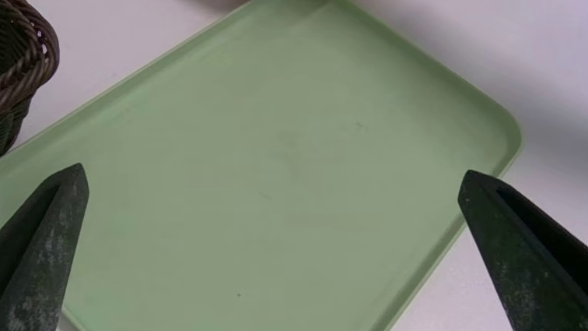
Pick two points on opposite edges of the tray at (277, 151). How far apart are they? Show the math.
Real size ≈ 27.4 cm
Edge pixels: (147, 66), (391, 325)
Size in pixels = √((391 - 147)² + (325 - 66)²) = 356 px
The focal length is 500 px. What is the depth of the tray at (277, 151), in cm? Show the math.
Distance from the camera = focal length · real size / size in pixels = 500 · 27.4 / 356 = 38.5 cm
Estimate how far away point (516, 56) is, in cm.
50.0
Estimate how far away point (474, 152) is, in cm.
42.6
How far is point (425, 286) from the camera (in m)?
0.358
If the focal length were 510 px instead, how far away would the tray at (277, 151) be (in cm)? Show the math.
Distance from the camera = focal length · real size / size in pixels = 510 · 27.4 / 356 = 39.3 cm
